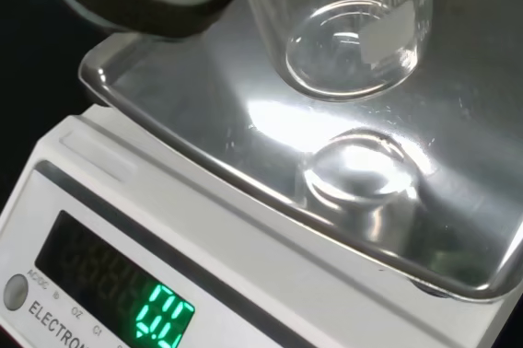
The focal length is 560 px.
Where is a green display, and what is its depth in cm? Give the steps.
Location: (138, 307)
Endpoints: (93, 315), (134, 263)
Size in pixels = √((134 - 93)² + (315 - 263)²) = 66 px
True size ≈ 2.5 cm
Depth = focal length · true size / size in pixels = 560 · 2.5 / 66 = 21.2 cm
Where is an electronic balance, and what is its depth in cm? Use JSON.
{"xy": [250, 240], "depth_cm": 19.5}
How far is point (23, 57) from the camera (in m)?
0.363
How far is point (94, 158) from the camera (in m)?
0.230
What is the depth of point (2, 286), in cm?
23.2
